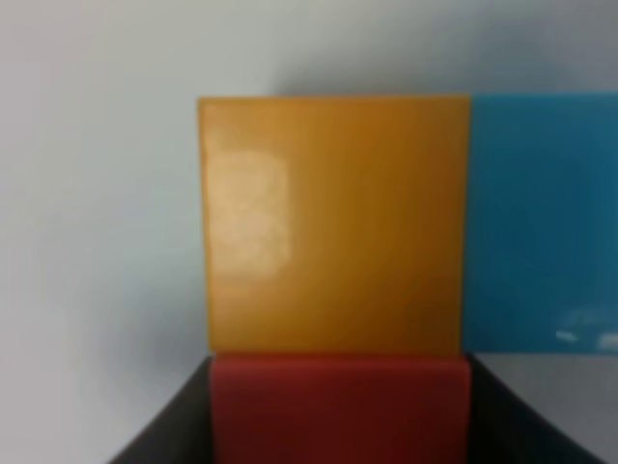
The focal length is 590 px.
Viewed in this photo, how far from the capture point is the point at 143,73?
0.158m

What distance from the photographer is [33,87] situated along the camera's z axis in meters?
0.161

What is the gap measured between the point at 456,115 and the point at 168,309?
0.100 metres

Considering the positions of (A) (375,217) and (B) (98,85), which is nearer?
(A) (375,217)

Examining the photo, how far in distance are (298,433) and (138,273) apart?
77 millimetres

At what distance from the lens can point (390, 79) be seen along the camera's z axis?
0.505 feet

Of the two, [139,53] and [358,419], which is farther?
[139,53]

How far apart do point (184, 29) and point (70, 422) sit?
0.117 meters

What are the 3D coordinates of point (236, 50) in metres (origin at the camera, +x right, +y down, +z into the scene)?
(-0.020, -0.048, 0.155)

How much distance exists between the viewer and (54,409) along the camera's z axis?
0.174 m

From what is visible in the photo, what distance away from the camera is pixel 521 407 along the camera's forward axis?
9.8 cm

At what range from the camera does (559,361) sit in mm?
156

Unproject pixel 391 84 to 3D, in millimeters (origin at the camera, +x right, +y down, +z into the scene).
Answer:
(21, -39, 154)

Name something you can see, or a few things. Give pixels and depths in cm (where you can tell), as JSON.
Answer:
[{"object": "loose orange cube", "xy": [333, 227], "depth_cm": 10.8}, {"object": "loose red cube", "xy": [340, 407], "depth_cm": 11.0}, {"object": "loose blue cube", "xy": [541, 222]}]

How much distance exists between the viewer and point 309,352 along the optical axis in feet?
0.368

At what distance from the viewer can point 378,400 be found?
0.110m

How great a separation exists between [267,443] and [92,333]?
0.082 meters
